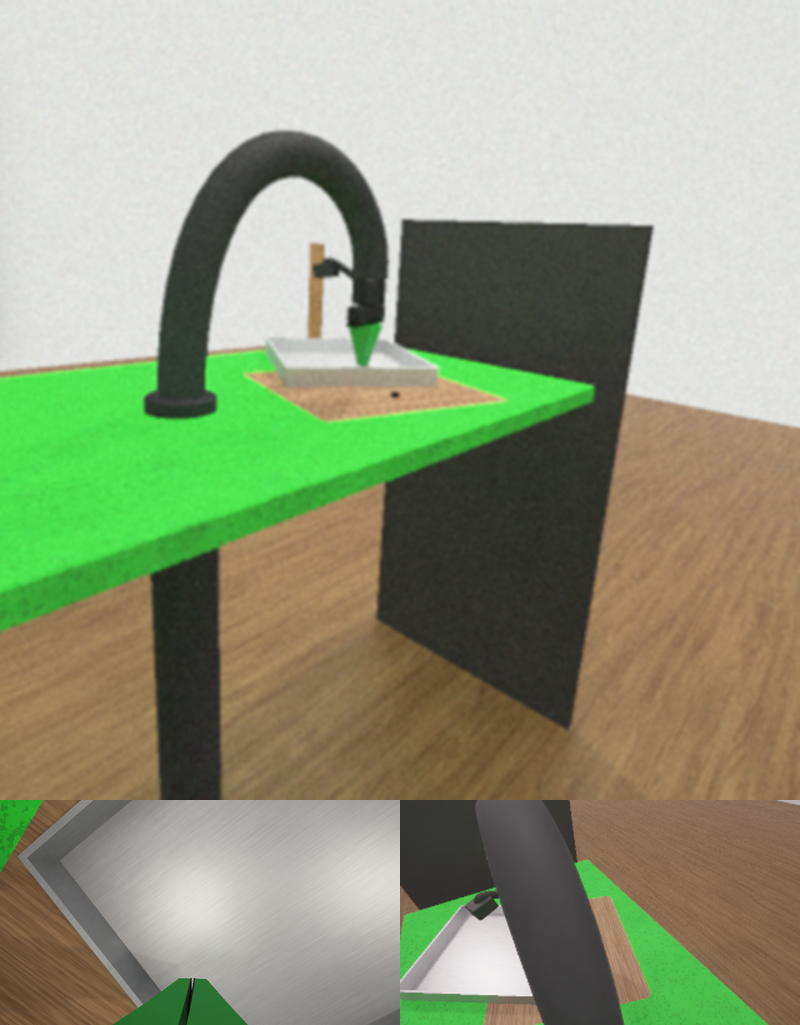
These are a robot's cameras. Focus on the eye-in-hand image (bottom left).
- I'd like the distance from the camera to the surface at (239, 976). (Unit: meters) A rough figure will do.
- About 0.17 m.
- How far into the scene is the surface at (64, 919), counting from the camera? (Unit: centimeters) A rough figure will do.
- About 17 cm.
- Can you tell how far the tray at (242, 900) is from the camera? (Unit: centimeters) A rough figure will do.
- About 16 cm.
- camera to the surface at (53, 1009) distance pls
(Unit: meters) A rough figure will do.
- About 0.19 m.
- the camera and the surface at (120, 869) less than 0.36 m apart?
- Yes.
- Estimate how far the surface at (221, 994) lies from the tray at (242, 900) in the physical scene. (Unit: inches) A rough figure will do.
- About 3 in.
